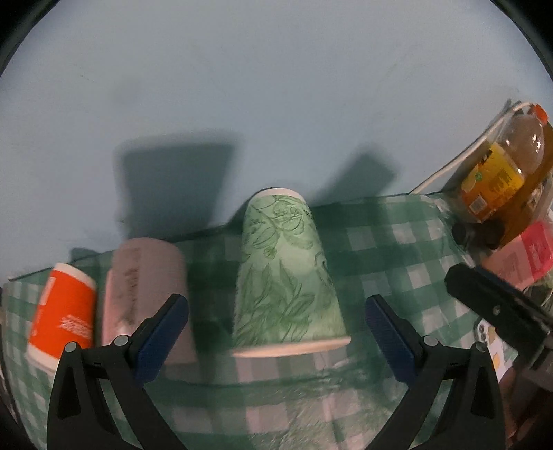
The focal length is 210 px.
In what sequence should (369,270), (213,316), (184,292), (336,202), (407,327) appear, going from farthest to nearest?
(336,202) > (369,270) > (213,316) > (184,292) > (407,327)

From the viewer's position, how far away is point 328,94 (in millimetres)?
117

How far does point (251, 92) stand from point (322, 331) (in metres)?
0.142

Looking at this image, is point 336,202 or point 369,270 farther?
point 336,202

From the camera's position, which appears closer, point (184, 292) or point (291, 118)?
point (291, 118)

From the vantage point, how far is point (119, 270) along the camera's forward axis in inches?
4.71

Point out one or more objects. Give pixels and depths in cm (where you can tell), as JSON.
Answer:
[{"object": "pale blue wall", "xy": [277, 86], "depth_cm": 10.6}, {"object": "pink cup", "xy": [145, 276], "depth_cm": 12.1}, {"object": "orange cup", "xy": [63, 308]}, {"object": "green checked tablecloth", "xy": [390, 242], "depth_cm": 22.6}, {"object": "pink carton", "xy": [525, 256]}, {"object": "green leaf-printed cup", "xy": [289, 273], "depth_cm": 12.5}]

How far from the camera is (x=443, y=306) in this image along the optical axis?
0.187 meters

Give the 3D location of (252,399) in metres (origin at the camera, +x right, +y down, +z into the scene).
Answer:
(-0.018, 0.143, 0.138)

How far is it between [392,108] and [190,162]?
166 millimetres

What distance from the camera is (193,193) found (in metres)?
0.166

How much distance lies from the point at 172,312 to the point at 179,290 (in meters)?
0.062

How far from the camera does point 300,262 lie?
5.17 inches

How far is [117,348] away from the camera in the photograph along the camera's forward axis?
54mm

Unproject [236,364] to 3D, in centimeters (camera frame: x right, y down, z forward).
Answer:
(-3.2, 11.3, 15.3)

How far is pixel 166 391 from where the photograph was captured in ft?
0.424

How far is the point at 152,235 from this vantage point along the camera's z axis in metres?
0.195

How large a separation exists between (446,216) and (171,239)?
386 millimetres
